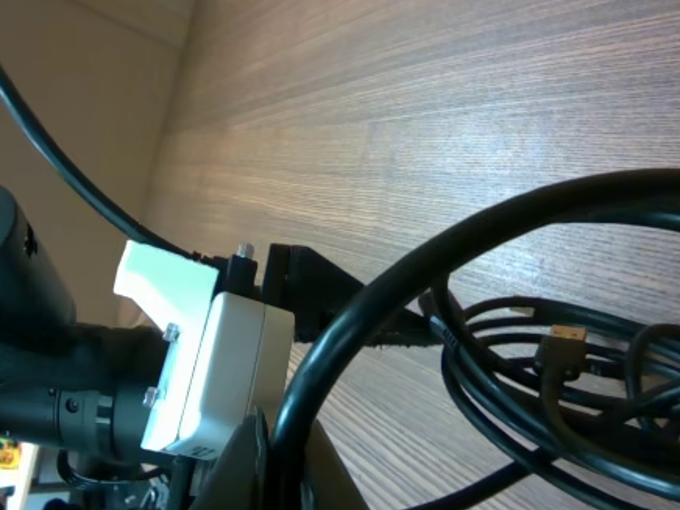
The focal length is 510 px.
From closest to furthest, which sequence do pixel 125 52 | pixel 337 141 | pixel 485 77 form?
pixel 485 77 → pixel 337 141 → pixel 125 52

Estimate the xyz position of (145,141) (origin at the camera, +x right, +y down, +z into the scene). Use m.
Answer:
(-0.371, -0.217, 0.928)

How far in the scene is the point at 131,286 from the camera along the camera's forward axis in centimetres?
14.5

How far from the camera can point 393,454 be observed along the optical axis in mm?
369

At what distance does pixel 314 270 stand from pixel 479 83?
23.3 centimetres

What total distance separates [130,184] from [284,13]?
470 millimetres

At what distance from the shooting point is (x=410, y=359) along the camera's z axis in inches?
14.72

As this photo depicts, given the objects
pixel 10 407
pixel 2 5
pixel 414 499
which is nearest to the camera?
pixel 10 407

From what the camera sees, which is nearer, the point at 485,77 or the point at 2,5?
the point at 485,77

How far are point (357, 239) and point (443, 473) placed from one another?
0.642 ft

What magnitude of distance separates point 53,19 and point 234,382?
3.025 ft

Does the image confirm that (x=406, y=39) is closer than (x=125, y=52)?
Yes

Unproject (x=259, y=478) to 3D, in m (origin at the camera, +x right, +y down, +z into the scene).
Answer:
(-0.011, 0.031, 0.068)

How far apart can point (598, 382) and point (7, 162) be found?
2.943 ft

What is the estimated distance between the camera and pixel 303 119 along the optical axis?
55.3cm

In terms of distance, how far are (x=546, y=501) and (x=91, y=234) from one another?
85.4 cm

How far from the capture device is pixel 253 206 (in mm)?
601

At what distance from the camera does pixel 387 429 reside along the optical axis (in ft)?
1.24

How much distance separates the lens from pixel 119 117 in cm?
89.3

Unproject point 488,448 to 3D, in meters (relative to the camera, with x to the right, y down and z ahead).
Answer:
(0.088, 0.116, 0.314)

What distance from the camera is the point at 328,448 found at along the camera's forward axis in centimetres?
7.8

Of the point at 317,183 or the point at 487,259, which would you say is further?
the point at 317,183

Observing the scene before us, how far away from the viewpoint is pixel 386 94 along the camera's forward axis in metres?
0.45
